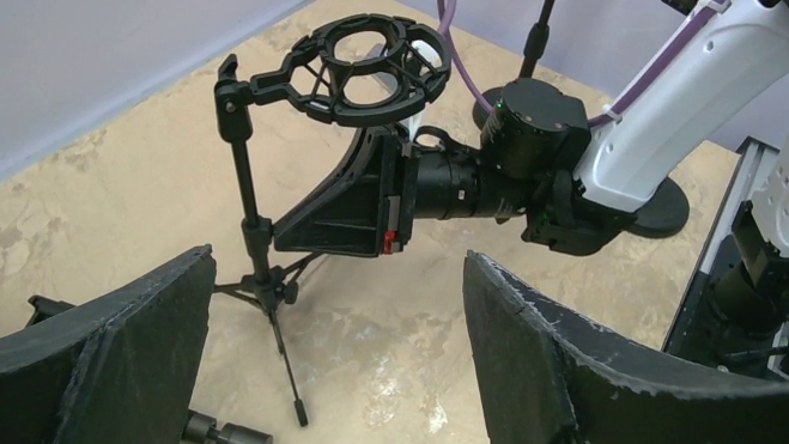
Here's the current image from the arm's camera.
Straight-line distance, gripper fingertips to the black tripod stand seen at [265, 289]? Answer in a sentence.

The fingertips are 12.5 inches from the black tripod stand seen at [265, 289].

